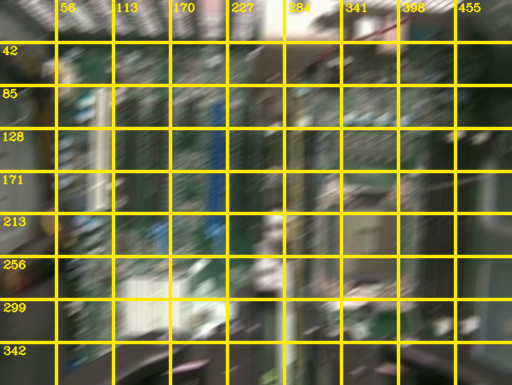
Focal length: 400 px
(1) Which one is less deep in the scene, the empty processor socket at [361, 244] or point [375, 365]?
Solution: Point [375, 365].
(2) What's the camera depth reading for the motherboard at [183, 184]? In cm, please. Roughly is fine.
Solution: 29cm.
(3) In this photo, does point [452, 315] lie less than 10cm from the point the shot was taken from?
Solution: No.
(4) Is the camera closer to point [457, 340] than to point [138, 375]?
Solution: No.
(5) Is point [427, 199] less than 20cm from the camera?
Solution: No.
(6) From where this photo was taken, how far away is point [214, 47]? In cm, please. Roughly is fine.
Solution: 29cm.
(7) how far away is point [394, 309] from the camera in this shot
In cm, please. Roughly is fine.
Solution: 30cm.
